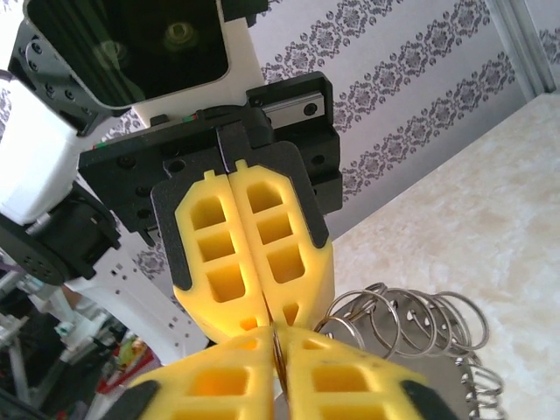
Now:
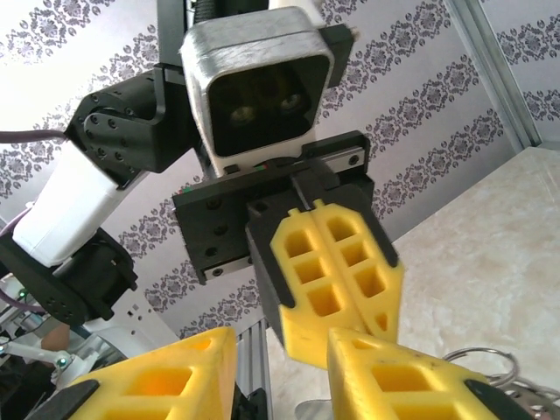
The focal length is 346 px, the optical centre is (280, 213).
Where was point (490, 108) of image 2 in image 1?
[501, 52]
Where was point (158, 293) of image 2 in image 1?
[154, 255]
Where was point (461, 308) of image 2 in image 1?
[459, 265]
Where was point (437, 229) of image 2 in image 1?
[438, 185]
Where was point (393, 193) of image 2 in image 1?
[393, 148]
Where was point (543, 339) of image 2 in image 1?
[542, 294]
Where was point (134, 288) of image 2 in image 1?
[117, 247]
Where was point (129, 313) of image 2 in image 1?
[113, 272]
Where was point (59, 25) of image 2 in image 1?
out of view
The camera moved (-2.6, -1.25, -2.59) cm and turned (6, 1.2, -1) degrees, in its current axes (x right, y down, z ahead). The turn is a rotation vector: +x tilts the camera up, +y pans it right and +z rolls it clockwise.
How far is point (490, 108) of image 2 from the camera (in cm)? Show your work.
Match in image 1: (501, 52)
Lens distortion: small
Corrected for the turn = (501, 52) rotated by (-6, -1.2, 1) degrees = (485, 99)
Disparity in y = 99 − 108 = -9 px, too small to triangulate
Depth ≈ 74.9 cm
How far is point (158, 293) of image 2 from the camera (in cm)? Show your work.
Match in image 1: (154, 255)
Lens distortion: small
Corrected for the turn = (154, 255) rotated by (-6, -1.2, 1) degrees = (142, 291)
Disparity in x = 142 − 158 = -16 px
Pixels from centre = 142 − 280 = -138 px
Depth = (focal length × move right − pixels from centre × move ahead) / disparity = (346 × (-2.6) − (-138) × (-2.59)) / (-16) = (-899.6 − 357.42) / (-16) = -1257.02 / (-16) = 78.6 cm
